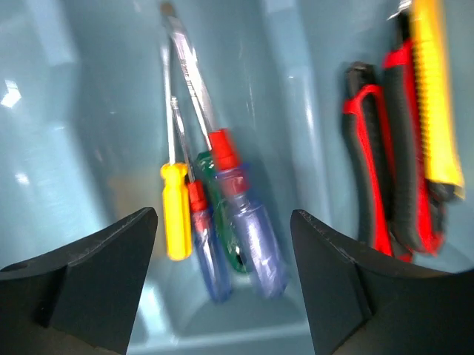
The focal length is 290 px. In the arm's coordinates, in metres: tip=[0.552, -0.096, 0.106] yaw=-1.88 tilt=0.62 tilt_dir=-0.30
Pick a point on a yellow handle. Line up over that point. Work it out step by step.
Yellow handle: pixel (175, 211)
Going straight down, the gripper lands at: (226, 191)
Error right in the image ≈ -0.036 m
Error up in the image ≈ -0.017 m
Image right, in the arm's axes = (cos(yaw), sin(yaw)) = (cos(-1.88), sin(-1.88)) = (-0.304, -0.953)
Image up, in the arm's axes = (-sin(yaw), cos(yaw)) = (0.953, -0.304)
Move = error right × image right + error up × image up = -0.036 × (-0.304, -0.953) + (-0.017) × (0.953, -0.304) = (-0.005, 0.039) m
New position = tip + move = (0.552, -0.096) + (-0.005, 0.039) = (0.547, -0.057) m
Distance to move = √((-0.005)² + 0.039²) = 0.039 m
Lined up to begin with (within 0.02 m)? 0.039 ≥ 0.02, so no
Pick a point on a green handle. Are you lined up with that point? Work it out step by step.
Green handle: pixel (230, 245)
Going straight down, the gripper lands at: (226, 191)
Error right in the image ≈ 0.002 m
Error up in the image ≈ -0.042 m
Image right, in the arm's axes = (cos(yaw), sin(yaw)) = (cos(-1.88), sin(-1.88)) = (-0.304, -0.953)
Image up, in the arm's axes = (-sin(yaw), cos(yaw)) = (0.953, -0.304)
Move = error right × image right + error up × image up = 0.002 × (-0.304, -0.953) + (-0.042) × (0.953, -0.304) = (-0.041, 0.011) m
New position = tip + move = (0.552, -0.096) + (-0.041, 0.011) = (0.511, -0.085) m
Distance to move = √((-0.041)² + 0.011²) = 0.042 m
Lined up (within 0.02 m)? 0.042 ≥ 0.02, so no
